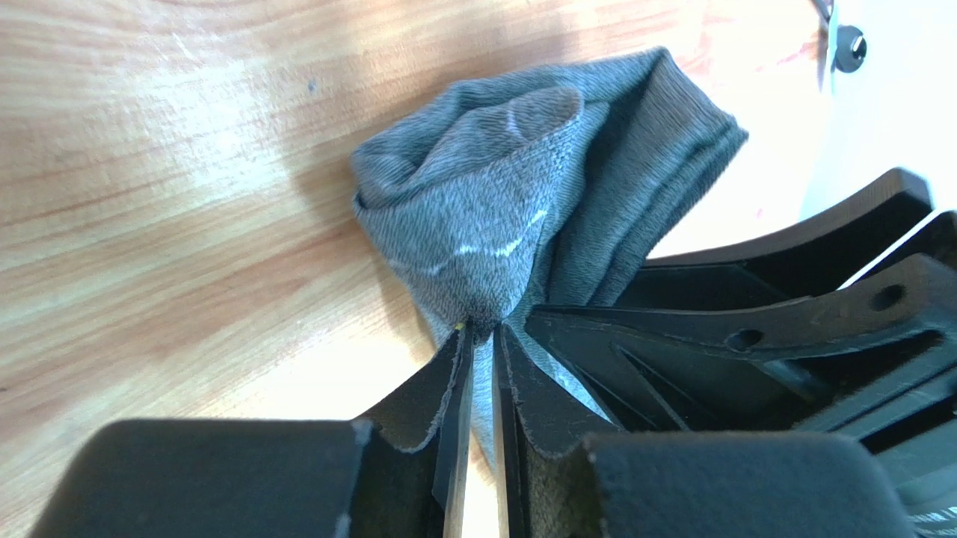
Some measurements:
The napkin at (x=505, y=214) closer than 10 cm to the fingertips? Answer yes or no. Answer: Yes.
